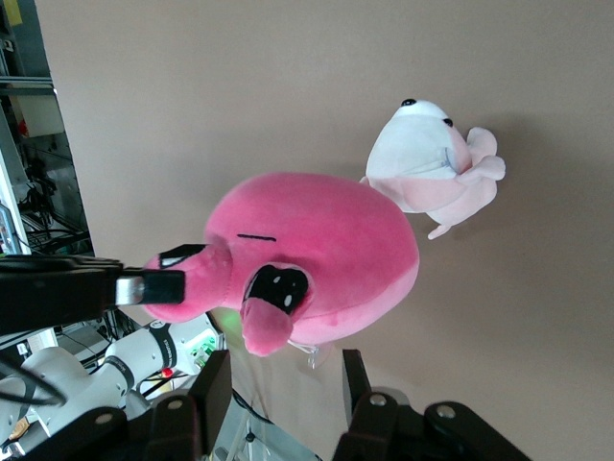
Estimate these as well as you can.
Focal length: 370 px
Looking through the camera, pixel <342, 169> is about 23.2 inches away.
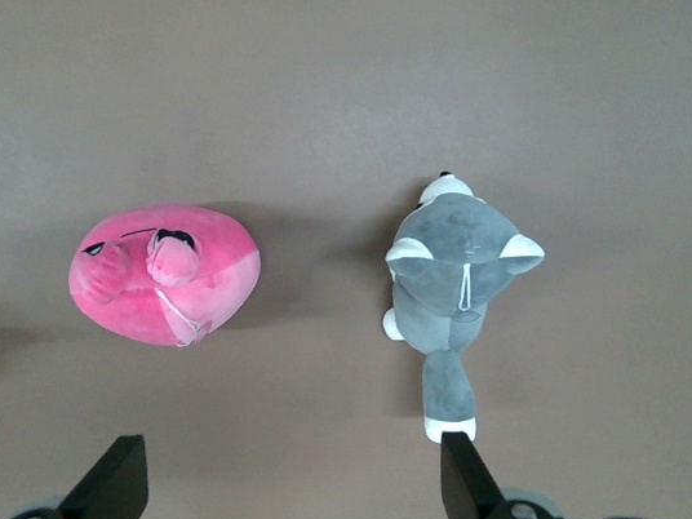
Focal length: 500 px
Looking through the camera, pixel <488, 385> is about 24.7 inches away.
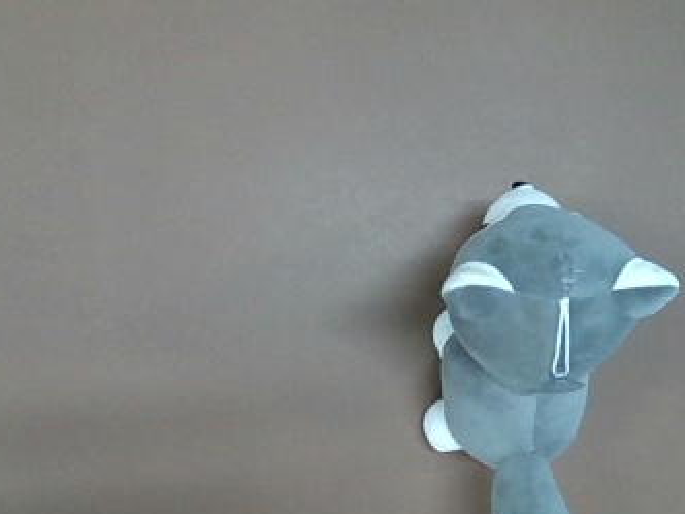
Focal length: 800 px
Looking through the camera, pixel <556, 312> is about 18.4 inches away.
